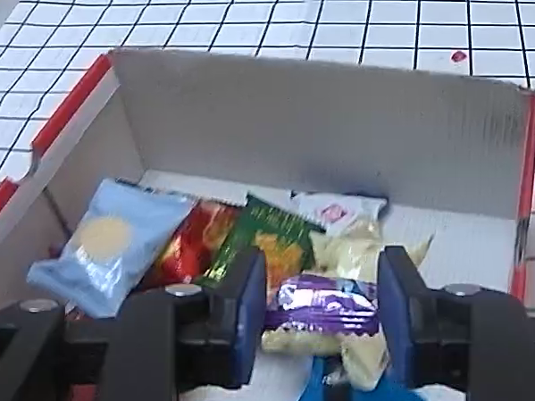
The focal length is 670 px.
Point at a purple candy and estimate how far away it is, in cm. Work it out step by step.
Position in the image: (309, 302)
Endpoints: (321, 332), (325, 277)
Span in pixels = sqrt((325 - 321)**2 + (332 - 277)**2) = 55 px
Real span ~ 1.2 cm
Depth = focal length * real span / span in pixels = 670 * 1.2 / 55 = 14.6 cm
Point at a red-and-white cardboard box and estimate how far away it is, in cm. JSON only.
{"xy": [180, 121], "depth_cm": 45.7}
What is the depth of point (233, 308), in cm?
10.8
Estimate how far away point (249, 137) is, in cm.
44.9
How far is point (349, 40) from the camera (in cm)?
60.9
